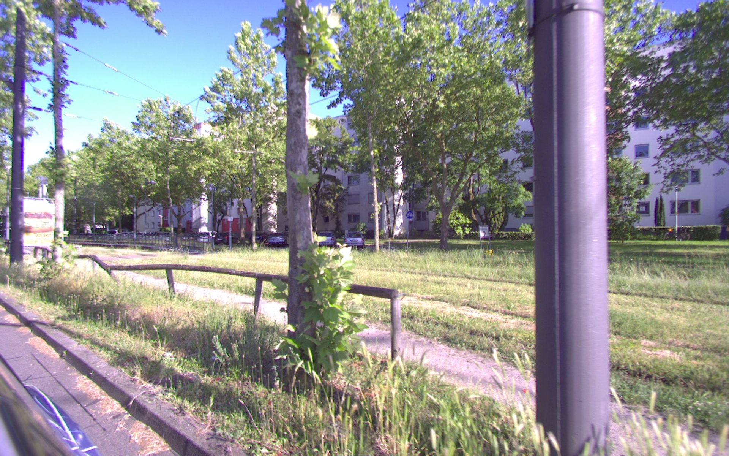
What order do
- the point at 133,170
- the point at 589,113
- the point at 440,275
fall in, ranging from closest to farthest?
the point at 589,113 → the point at 440,275 → the point at 133,170

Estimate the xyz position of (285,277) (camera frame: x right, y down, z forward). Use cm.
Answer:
(-218, 147, 1131)

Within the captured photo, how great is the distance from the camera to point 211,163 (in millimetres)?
34346

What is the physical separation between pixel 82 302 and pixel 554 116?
7.85m

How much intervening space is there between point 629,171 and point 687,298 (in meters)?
26.1

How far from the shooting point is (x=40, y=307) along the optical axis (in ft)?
21.6

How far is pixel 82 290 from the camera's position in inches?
301

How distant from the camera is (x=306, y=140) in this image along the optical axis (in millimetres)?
3243

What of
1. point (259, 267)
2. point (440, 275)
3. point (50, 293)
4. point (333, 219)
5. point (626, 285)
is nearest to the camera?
point (50, 293)

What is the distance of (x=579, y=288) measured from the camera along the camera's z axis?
9.10 metres

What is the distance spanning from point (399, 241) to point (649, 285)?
31807 mm

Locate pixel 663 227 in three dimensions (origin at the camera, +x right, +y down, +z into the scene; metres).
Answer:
(25.65, 0.04, 31.94)

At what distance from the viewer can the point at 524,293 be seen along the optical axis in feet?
24.6

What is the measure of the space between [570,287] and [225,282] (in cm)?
854

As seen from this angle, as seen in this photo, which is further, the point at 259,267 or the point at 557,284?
the point at 259,267

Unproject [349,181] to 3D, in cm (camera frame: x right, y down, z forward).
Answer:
(-141, -662, 5737)

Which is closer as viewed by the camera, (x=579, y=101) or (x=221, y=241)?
(x=579, y=101)

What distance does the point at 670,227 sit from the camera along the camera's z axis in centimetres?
3167

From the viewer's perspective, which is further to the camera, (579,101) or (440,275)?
(440,275)

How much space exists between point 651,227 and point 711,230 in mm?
3841

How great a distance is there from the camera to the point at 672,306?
22.5ft

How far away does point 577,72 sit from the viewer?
5.82 ft

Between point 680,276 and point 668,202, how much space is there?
114 feet
